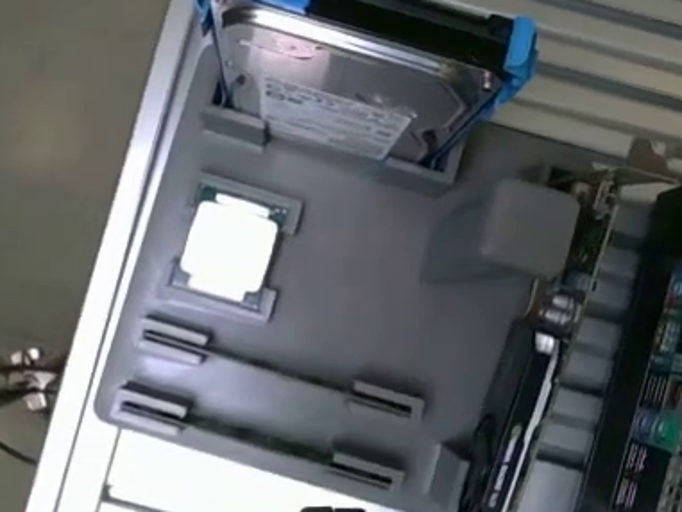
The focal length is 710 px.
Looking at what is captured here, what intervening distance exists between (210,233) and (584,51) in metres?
0.23

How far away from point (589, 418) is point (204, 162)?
0.796 ft

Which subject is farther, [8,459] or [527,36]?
[8,459]

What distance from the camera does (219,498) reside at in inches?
14.27

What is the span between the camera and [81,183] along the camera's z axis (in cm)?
120.9

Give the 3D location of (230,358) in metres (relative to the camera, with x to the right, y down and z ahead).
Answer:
(-0.055, 0.051, 0.345)

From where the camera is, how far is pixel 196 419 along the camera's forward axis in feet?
1.13

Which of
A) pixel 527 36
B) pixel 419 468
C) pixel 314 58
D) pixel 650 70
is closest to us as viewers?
pixel 527 36

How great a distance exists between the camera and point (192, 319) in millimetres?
355

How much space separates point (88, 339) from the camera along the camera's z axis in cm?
36.1

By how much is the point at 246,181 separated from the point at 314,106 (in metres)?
0.08

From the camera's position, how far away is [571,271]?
0.30m

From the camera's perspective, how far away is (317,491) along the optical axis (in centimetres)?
36.7

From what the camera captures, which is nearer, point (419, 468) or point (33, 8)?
point (419, 468)

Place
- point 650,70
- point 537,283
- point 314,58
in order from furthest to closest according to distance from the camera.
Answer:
1. point 650,70
2. point 537,283
3. point 314,58

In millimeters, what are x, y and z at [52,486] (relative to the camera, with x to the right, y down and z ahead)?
(-151, 121, 354)

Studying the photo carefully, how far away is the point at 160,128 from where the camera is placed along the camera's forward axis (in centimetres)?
37.5

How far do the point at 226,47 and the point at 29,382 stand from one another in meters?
0.65

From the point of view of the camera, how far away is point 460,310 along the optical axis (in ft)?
1.22

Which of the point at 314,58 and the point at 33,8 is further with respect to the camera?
the point at 33,8

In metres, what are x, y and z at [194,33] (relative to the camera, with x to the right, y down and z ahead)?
(-0.081, -0.122, 0.382)

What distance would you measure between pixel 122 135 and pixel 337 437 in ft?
3.25

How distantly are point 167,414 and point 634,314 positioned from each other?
0.24 meters
